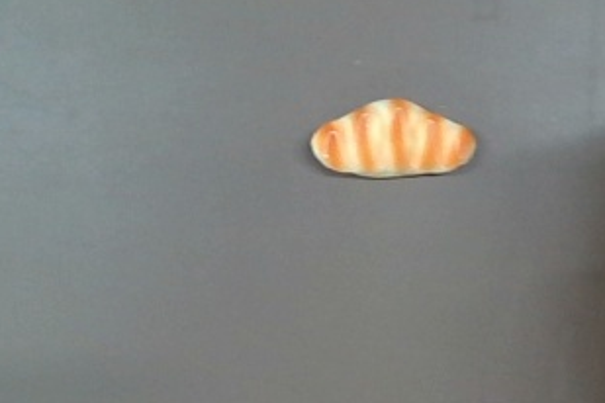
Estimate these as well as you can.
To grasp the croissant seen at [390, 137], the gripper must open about 2.4 in.
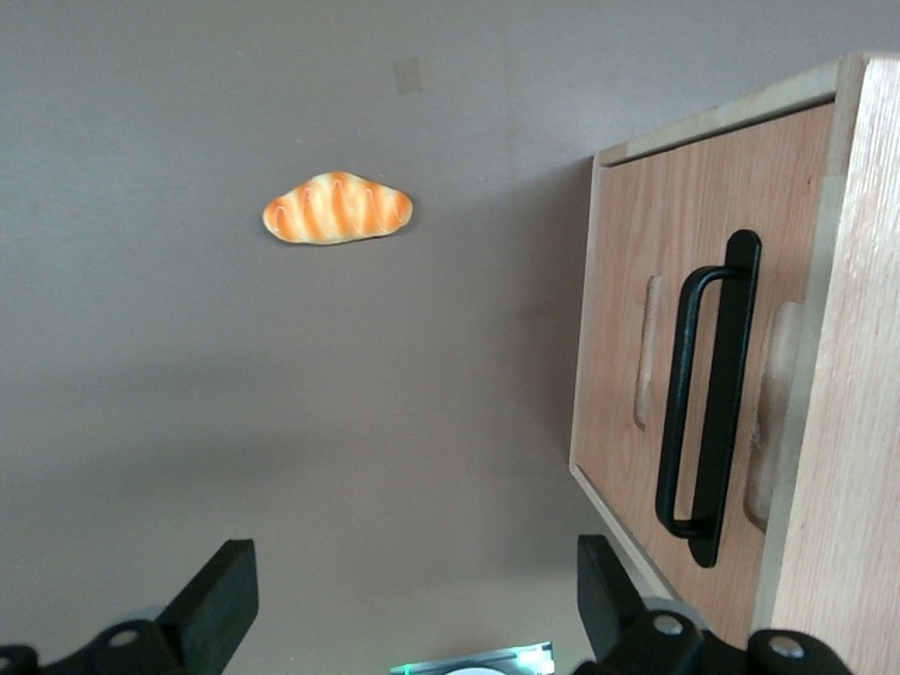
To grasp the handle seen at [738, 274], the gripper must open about 1.6 in.
